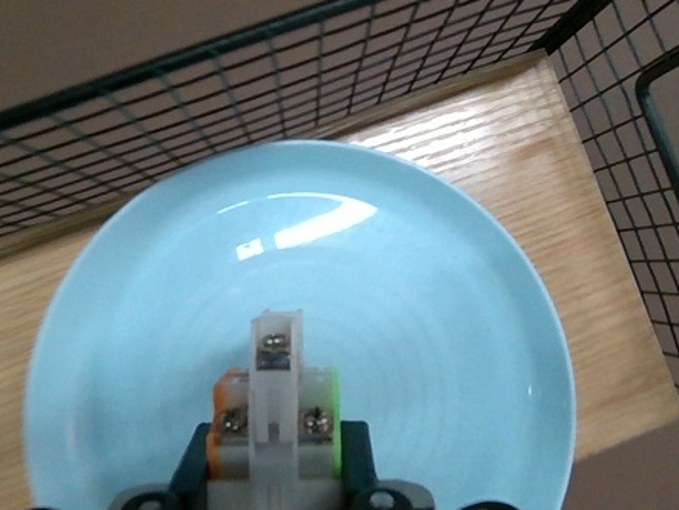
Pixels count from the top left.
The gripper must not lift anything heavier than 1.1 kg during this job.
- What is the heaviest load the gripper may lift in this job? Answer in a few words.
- 1.1 kg
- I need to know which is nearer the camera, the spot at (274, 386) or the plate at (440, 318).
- The spot at (274, 386).
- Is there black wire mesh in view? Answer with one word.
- Yes
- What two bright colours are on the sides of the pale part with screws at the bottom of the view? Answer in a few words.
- Orange and green
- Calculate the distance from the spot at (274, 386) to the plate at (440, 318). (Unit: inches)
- 3.8 inches.
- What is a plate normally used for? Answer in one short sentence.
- It is used for serving and eating food.
